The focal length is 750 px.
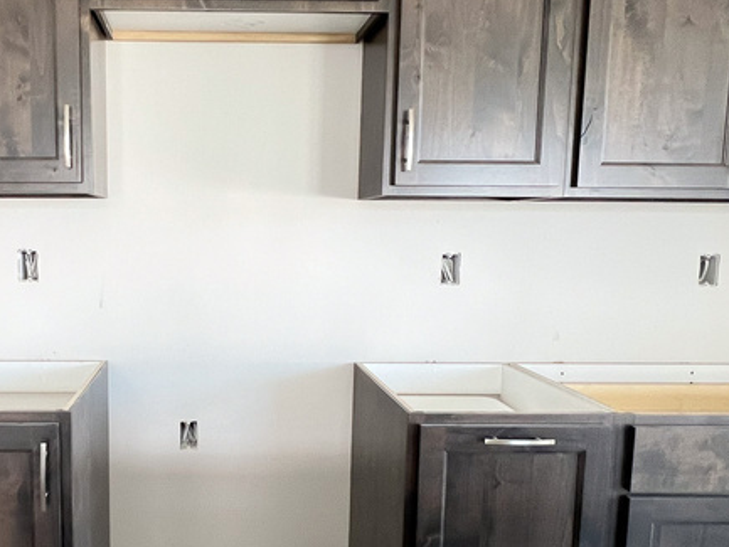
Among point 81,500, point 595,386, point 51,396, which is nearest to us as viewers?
point 81,500

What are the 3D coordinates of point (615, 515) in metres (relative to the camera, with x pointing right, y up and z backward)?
(0.61, -0.62, -2.05)

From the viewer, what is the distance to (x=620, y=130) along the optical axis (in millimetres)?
2242

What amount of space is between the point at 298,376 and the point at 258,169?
0.70 metres

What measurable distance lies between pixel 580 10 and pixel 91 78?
1332 millimetres

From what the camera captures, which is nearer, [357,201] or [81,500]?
[81,500]

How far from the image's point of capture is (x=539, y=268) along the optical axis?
8.71ft

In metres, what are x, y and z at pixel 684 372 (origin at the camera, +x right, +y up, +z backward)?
(1.01, -0.34, -2.73)

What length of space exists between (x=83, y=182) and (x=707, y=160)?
5.63 ft

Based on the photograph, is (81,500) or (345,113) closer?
(81,500)

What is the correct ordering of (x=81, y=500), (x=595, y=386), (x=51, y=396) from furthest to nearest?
(x=595, y=386)
(x=51, y=396)
(x=81, y=500)

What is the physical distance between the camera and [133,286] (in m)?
2.37

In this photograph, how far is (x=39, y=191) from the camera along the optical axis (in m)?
1.92

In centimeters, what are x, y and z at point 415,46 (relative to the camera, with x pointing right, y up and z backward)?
(11, 60, -208)

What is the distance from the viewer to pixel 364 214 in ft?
8.24

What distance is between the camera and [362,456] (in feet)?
7.94

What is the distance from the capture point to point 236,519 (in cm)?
251

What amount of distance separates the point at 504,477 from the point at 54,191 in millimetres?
1401

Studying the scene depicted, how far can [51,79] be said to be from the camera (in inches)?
74.1

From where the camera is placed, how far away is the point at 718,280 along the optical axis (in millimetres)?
2764

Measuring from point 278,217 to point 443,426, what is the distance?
91 cm

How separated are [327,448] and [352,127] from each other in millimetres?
1076

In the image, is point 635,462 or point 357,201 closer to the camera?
point 635,462
